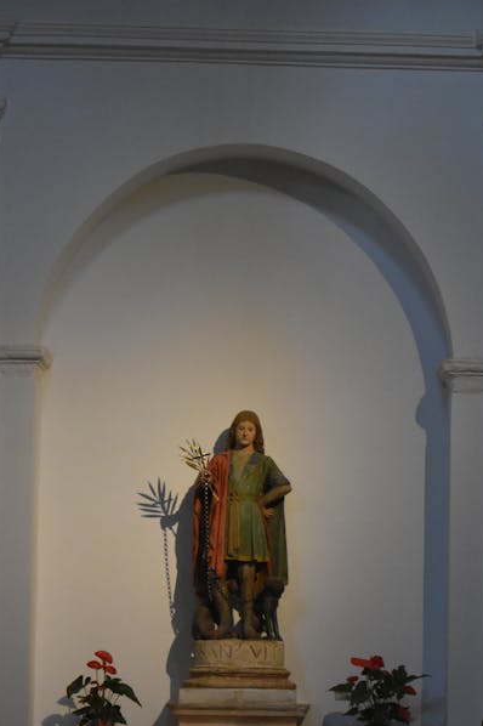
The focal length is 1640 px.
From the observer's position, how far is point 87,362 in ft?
34.1

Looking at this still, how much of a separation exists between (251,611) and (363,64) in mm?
3382

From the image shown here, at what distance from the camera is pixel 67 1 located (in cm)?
1008

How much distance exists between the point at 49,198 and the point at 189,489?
2013 mm

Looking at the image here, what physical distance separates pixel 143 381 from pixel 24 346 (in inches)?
37.3

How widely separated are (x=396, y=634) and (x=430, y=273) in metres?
2.23

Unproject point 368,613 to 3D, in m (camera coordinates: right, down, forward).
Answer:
(0.79, 1.56, 10.13)

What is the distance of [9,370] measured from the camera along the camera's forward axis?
9.79 meters

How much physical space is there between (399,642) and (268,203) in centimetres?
292

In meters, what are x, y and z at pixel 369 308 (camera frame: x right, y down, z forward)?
(0.82, -0.34, 10.48)

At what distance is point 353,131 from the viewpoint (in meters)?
10.1

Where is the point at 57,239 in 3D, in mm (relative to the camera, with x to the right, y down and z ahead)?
(-1107, -740, 9902)

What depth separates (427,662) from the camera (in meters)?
10.00

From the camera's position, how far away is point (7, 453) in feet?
31.9

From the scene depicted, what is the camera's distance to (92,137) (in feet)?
32.8

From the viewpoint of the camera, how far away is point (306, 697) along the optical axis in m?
10.1

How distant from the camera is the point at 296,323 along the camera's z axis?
10.5 meters

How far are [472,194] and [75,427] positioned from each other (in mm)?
2852
